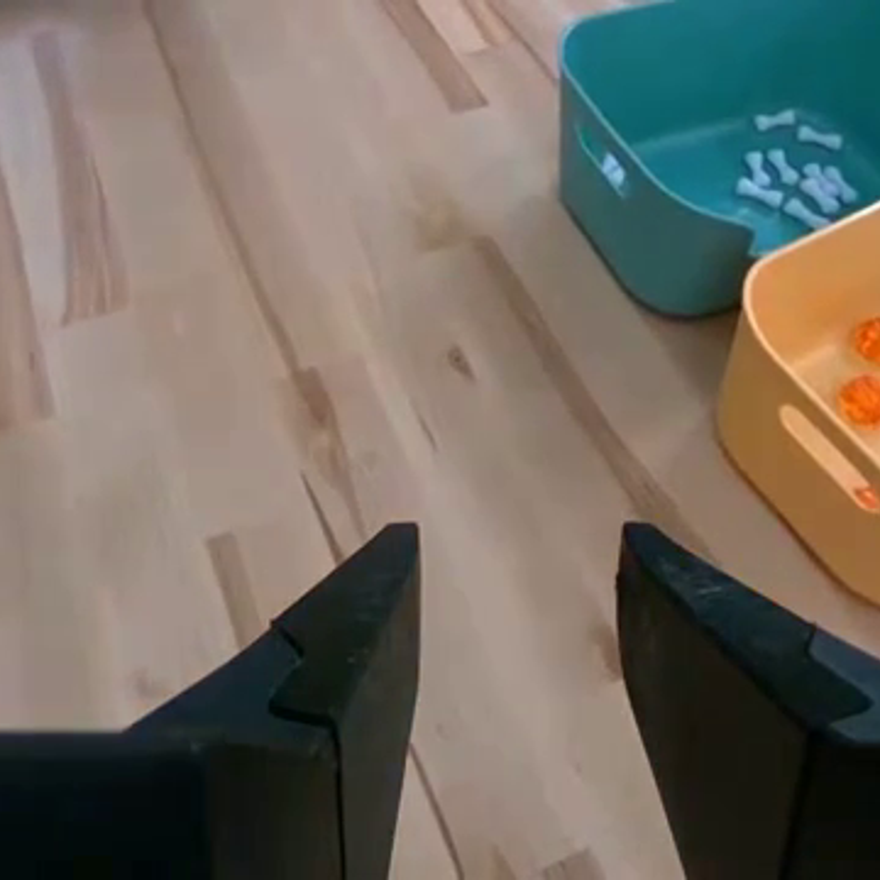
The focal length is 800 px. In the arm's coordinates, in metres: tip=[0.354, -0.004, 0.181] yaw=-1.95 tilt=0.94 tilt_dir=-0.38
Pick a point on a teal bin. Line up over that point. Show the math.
Teal bin: pixel (685, 64)
Spot straight below the gripper: (487, 804)
Error right in the image: about 0.108 m
Error up in the image: about 0.349 m
Image right, in the arm's axes = (cos(yaw), sin(yaw)) = (cos(-1.95), sin(-1.95)) = (-0.370, -0.929)
Image up, in the arm's axes = (-sin(yaw), cos(yaw)) = (0.929, -0.370)
Move = error right * image right + error up * image up = 0.108 * (-0.370, -0.929) + 0.349 * (0.929, -0.370) = (0.284, -0.229) m
Target = tip + move = (0.354, -0.004) + (0.284, -0.229) = (0.638, -0.233) m
Distance to move = sqrt(0.284^2 + (-0.229)^2) = 0.365 m
Lined up before the move (within 0.02 m)? 0.365 >= 0.02, so no
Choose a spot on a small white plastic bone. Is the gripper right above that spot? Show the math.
Small white plastic bone: pixel (810, 135)
Spot straight below the gripper: (487, 804)
Error right in the image: about 0.188 m
Error up in the image: about 0.348 m
Image right, in the arm's axes = (cos(yaw), sin(yaw)) = (cos(-1.95), sin(-1.95)) = (-0.370, -0.929)
Image up, in the arm's axes = (-sin(yaw), cos(yaw)) = (0.929, -0.370)
Move = error right * image right + error up * image up = 0.188 * (-0.370, -0.929) + 0.348 * (0.929, -0.370) = (0.254, -0.303) m
Target = tip + move = (0.354, -0.004) + (0.254, -0.303) = (0.608, -0.307) m
Distance to move = sqrt(0.254^2 + (-0.303)^2) = 0.395 m
Lined up (within 0.02 m)? 0.395 >= 0.02, so no
